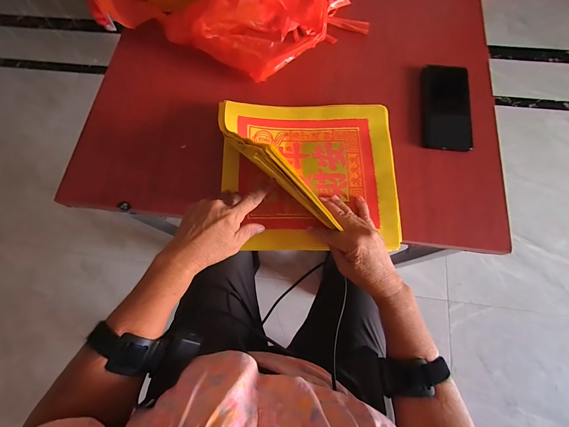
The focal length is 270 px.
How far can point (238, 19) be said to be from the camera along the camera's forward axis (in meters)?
0.425

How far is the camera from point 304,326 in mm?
488

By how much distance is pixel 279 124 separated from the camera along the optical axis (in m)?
0.430

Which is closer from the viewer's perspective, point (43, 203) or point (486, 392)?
point (486, 392)

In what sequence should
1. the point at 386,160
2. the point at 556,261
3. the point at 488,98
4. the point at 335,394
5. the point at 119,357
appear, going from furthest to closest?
the point at 556,261
the point at 488,98
the point at 386,160
the point at 335,394
the point at 119,357

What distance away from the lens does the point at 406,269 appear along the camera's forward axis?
1.023 meters

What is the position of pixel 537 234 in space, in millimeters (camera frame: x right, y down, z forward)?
(923, 76, 977)

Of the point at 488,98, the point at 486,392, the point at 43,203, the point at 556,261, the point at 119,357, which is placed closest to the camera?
the point at 119,357

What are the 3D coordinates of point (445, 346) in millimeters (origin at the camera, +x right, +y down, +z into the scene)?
(519, 429, 861)

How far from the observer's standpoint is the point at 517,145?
3.522 feet

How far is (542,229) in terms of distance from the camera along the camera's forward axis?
3.159 ft

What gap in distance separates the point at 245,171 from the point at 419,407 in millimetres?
370

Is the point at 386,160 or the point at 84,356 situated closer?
the point at 84,356

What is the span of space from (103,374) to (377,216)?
367 mm

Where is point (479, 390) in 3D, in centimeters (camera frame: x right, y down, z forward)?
(59.6, 54.2, 81.6)

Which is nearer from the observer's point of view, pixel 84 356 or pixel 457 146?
pixel 84 356

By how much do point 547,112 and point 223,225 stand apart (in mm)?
1458

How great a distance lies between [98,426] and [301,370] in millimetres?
238

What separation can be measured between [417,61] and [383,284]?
0.406 meters

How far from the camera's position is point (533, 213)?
996mm

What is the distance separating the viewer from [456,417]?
27.7 centimetres

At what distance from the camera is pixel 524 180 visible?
103.1 cm

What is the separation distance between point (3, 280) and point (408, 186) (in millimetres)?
1367
